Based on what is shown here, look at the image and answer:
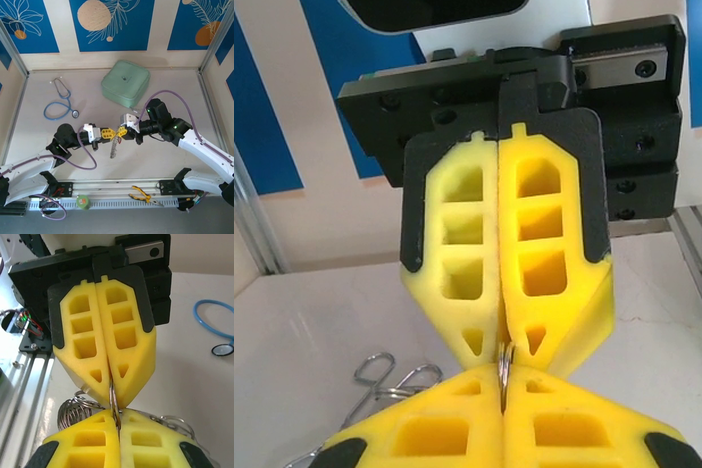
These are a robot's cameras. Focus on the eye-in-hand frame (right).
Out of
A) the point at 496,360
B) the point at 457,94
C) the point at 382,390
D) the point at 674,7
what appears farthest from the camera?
the point at 674,7

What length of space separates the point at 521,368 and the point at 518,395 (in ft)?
0.036

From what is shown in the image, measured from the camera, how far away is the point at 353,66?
69.5 cm

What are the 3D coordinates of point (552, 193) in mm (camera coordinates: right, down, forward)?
(21, -10, 112)

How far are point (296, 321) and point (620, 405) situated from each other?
64.2 cm

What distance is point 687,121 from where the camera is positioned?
61.6cm

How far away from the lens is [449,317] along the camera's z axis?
0.103 meters

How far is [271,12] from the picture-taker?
684 mm

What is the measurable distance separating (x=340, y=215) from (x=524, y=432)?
0.790 m

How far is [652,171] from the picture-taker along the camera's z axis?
141 mm

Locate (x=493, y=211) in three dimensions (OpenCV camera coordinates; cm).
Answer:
(0.6, -0.5, 10.7)

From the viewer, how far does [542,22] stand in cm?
12.6

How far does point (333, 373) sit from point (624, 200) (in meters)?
0.457

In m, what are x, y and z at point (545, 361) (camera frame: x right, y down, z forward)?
(0.017, 0.027, 0.094)

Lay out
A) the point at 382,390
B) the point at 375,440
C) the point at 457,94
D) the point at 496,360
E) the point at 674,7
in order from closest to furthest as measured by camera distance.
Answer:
the point at 375,440
the point at 496,360
the point at 457,94
the point at 382,390
the point at 674,7

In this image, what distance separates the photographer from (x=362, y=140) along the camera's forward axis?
142 millimetres

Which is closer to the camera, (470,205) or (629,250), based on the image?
(470,205)

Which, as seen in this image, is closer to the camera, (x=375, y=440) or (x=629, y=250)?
(x=375, y=440)

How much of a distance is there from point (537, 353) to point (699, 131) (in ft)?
2.095

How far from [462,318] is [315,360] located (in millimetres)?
501

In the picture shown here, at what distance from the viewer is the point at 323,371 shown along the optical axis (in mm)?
528

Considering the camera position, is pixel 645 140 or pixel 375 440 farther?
pixel 645 140

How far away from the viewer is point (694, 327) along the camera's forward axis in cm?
43.7
